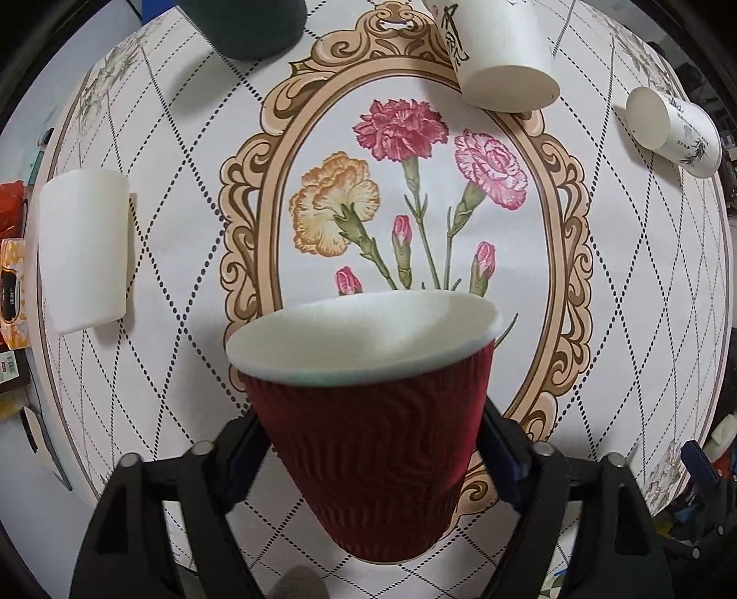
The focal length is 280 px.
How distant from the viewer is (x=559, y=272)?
0.157m

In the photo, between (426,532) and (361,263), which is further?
(361,263)

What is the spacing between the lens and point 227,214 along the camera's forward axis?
0.163 m

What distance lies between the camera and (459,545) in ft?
0.604

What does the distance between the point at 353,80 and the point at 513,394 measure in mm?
244

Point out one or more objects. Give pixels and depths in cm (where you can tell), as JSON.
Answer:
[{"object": "white cup", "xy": [501, 50]}, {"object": "dark cup", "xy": [243, 23]}, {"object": "bamboo-print cup", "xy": [672, 129]}, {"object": "red ribbed paper cup", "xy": [373, 442], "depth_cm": 5.9}]

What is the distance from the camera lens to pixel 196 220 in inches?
6.45

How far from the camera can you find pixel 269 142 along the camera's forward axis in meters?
0.156

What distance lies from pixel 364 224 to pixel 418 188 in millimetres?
40

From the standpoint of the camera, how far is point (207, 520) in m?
0.041

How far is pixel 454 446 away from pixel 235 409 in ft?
0.539

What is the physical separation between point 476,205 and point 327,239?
9.4 cm

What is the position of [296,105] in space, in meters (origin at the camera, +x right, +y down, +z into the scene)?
(-0.052, -0.144, 0.153)

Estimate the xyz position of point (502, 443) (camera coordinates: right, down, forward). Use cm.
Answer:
(3.9, 3.9, 7.1)

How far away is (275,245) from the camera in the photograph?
16.4 cm

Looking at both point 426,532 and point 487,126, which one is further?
point 487,126

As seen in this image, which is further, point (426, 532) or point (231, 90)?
point (231, 90)

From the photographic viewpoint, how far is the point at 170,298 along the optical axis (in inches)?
6.72
